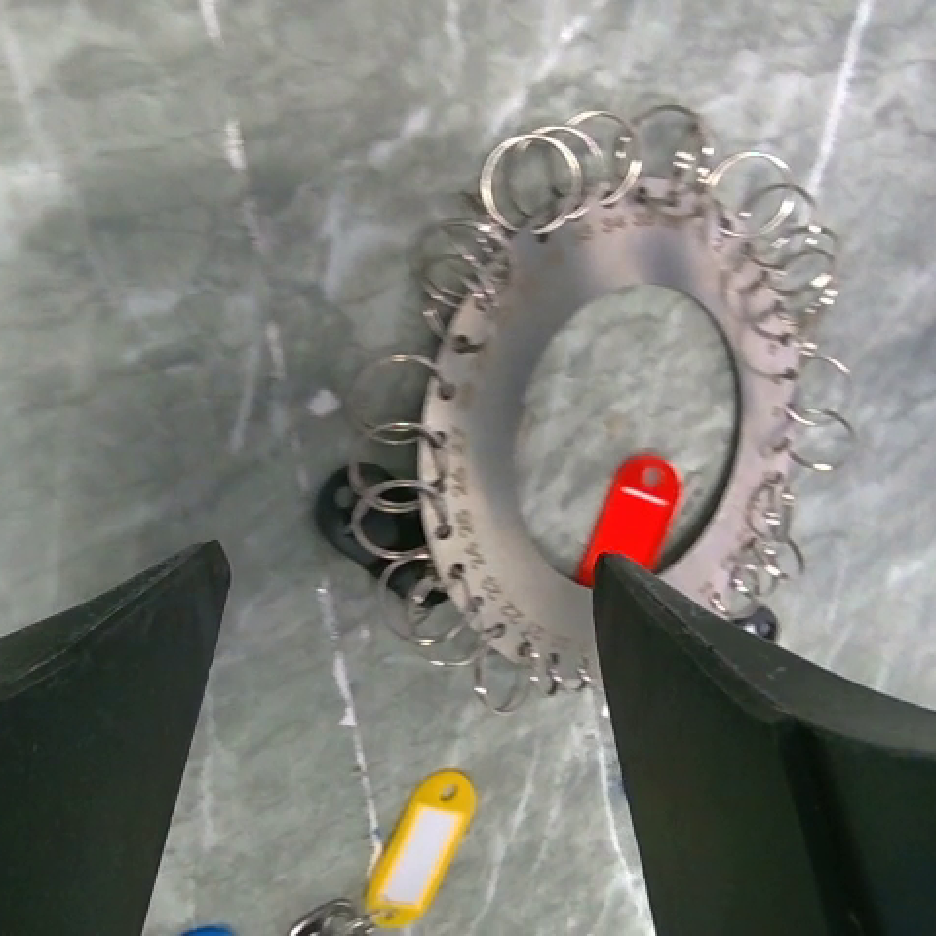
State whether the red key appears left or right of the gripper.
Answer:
Right
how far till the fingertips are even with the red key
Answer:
5.6 cm
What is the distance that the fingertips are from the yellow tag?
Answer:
12.2 cm
